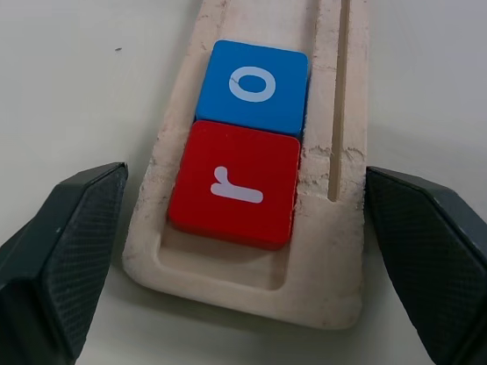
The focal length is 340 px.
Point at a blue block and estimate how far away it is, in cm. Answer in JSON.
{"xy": [254, 84], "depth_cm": 10.2}
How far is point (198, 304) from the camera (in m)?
0.094
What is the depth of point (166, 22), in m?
0.145
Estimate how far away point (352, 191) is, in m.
0.093
